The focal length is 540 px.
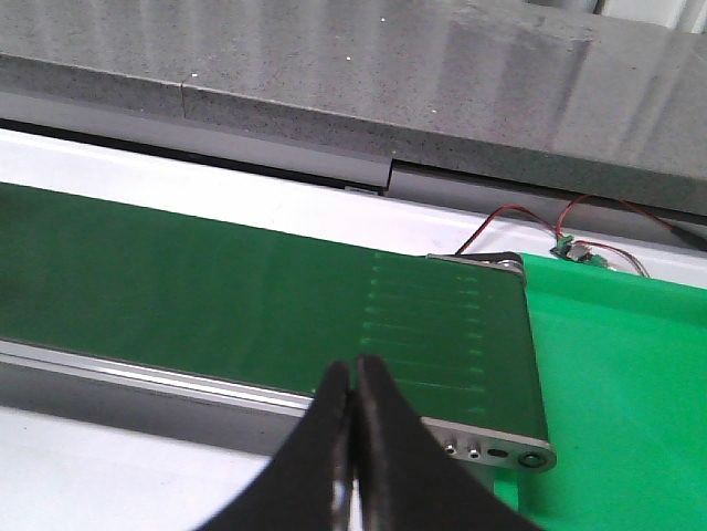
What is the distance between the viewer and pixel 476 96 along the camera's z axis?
2.043 ft

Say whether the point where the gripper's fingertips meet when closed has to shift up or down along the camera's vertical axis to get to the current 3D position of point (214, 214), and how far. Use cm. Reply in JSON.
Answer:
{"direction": "up", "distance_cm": 7.0}

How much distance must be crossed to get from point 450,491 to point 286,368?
268 millimetres

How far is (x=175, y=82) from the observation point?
1.809 ft

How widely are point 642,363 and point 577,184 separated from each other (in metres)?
0.189

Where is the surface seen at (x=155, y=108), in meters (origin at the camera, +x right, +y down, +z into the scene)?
(-0.203, -0.149, 0.570)

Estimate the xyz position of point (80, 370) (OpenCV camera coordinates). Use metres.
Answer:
(-0.159, 0.069, 0.323)

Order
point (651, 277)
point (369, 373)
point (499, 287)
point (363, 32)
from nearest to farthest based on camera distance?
point (369, 373), point (499, 287), point (651, 277), point (363, 32)

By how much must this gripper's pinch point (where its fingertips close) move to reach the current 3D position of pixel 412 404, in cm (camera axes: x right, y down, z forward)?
(3.4, 5.6, 20.1)

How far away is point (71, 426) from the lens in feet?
1.166

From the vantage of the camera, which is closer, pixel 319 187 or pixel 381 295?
pixel 381 295

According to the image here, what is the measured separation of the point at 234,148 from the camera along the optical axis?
600mm

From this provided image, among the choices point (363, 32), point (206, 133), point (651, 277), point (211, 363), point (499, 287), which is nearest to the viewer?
point (211, 363)

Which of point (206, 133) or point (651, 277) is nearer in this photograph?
point (651, 277)

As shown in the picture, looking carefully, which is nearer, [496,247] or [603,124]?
[496,247]

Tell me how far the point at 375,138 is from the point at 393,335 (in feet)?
0.850

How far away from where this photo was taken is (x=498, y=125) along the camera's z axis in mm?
571

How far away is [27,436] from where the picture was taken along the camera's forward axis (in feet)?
1.135

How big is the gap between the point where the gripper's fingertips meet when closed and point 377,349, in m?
0.233

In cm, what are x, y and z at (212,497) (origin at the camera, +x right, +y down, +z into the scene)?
(-8.3, 14.8, 33.2)

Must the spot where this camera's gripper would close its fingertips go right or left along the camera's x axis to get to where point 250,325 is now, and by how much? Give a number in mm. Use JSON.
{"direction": "left", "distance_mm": 67}

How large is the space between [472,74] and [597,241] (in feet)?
0.839

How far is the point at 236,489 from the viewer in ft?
1.106

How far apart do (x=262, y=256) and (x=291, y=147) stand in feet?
0.727

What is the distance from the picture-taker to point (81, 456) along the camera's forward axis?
1.118 ft

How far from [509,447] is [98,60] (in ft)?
1.766

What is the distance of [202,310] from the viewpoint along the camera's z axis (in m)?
0.355
